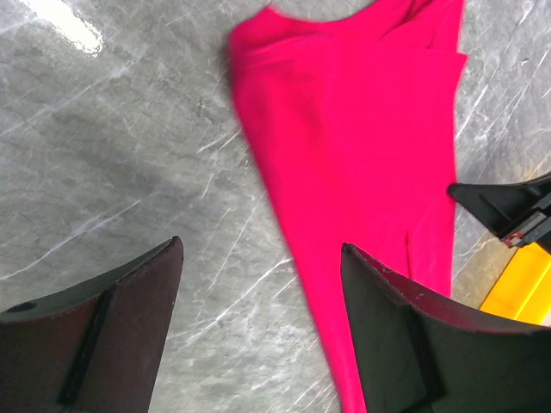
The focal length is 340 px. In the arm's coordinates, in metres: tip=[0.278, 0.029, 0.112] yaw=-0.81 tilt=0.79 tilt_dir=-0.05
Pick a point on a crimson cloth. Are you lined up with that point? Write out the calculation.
Crimson cloth: pixel (343, 102)
Where the gripper would land if lowered vertically: (177, 189)
Offset right in the image ≈ 0.142 m
Offset up in the image ≈ 0.052 m
Image right, in the arm's axes = (cos(yaw), sin(yaw)) = (cos(-0.81), sin(-0.81)) = (0.689, -0.724)
Image up, in the arm's axes = (-sin(yaw), cos(yaw)) = (0.724, 0.689)
Move = offset right · image right + offset up · image up = 0.142 · (0.689, -0.724) + 0.052 · (0.724, 0.689) = (0.135, -0.067) m
Goal = tip + move = (0.278, 0.029) + (0.135, -0.067) = (0.413, -0.038) m
Distance to move = √(0.135² + (-0.067)²) = 0.151 m
Lined up (within 0.02 m)? 0.151 ≥ 0.02, so no
